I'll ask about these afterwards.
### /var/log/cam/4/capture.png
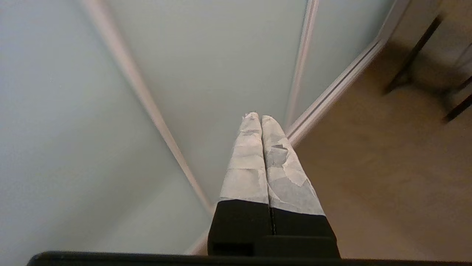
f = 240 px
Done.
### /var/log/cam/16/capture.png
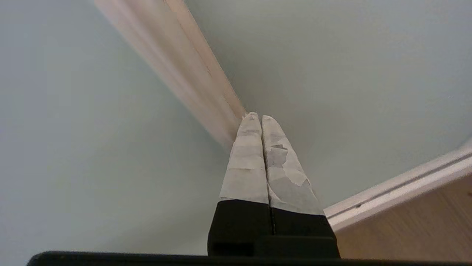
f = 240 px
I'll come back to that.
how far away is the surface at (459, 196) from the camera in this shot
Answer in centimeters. 65.6
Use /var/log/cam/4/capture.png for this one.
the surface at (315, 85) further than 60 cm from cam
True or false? true
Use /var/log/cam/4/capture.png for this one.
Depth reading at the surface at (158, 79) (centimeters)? 32.4
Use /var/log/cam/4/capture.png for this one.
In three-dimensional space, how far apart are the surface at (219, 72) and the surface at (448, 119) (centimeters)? 122.2
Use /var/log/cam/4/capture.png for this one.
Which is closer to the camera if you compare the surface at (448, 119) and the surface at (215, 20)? surface at (215, 20)
